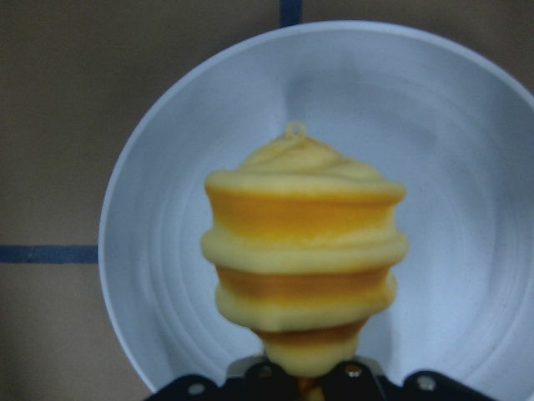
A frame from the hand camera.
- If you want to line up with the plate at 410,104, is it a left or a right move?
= right
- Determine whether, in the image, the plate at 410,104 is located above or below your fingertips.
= above
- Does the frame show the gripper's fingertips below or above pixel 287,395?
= above
